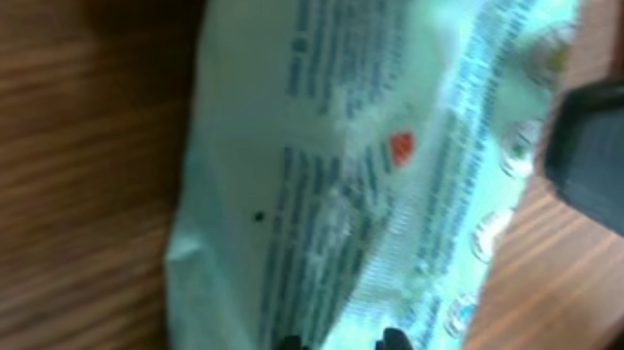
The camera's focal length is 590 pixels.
point x=593, y=245 camera distance: 0.27 m
distance from camera to point x=431, y=55: 0.09 m
lens-to-point x=39, y=217 distance: 0.09 m
depth diff point x=106, y=343 - point x=13, y=102: 0.03 m
straight-line distance point x=431, y=55 to point x=13, y=102: 0.06 m
depth reading for point x=135, y=124: 0.10 m
